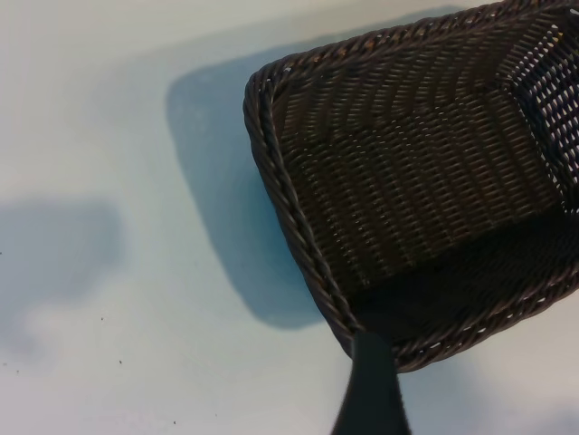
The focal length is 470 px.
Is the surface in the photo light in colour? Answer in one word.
Yes
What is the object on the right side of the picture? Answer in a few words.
A dark brown woven basket
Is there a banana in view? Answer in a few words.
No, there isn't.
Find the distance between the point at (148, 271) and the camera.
approx. 32.9 centimetres
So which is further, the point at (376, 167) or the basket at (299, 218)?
the point at (376, 167)
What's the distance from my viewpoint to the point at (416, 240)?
approx. 38.2 centimetres
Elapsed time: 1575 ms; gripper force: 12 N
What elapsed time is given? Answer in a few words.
1575 ms
